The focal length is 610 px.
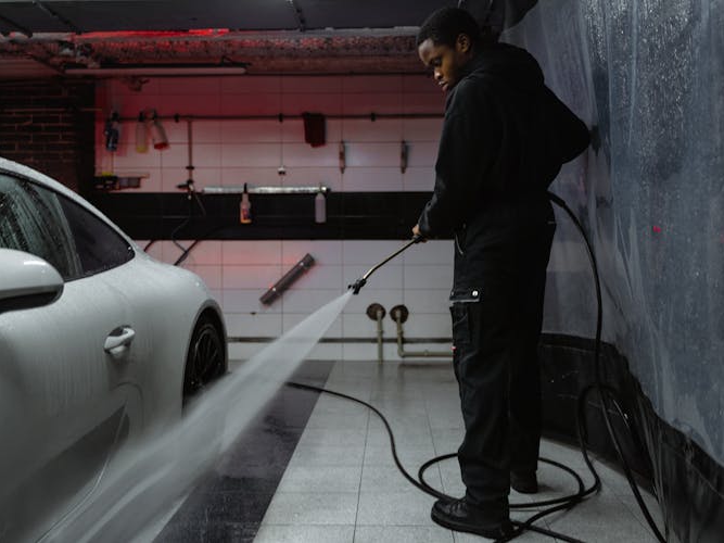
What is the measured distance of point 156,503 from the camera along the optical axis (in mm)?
2274

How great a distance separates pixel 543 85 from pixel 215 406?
168 centimetres

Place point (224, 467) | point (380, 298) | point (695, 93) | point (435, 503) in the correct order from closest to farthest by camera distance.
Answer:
point (695, 93), point (435, 503), point (224, 467), point (380, 298)

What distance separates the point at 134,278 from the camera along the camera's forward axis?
5.85ft

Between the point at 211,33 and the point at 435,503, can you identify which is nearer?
the point at 435,503

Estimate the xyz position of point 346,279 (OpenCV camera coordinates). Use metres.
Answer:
(-0.14, 0.08, 5.76)

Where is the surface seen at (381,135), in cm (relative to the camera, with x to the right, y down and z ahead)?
(18, -128, 575)

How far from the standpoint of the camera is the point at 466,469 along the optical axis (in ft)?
6.48

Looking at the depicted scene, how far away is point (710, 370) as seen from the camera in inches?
53.4

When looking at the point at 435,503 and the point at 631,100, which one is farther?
the point at 435,503

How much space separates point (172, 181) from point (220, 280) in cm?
106

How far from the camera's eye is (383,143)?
575 centimetres

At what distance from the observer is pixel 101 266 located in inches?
66.9

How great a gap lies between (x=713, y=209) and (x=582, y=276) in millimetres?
1335

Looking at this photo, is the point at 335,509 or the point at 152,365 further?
the point at 335,509

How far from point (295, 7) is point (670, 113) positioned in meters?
2.66

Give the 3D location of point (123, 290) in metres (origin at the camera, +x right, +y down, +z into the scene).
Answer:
(-0.64, 0.05, 1.64)

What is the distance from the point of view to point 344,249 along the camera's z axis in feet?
18.9

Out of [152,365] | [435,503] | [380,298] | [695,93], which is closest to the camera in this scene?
[695,93]

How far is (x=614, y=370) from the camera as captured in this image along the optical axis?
235cm

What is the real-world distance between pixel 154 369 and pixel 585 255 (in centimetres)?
181

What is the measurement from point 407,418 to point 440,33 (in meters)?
2.34

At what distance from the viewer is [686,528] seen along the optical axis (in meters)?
1.56
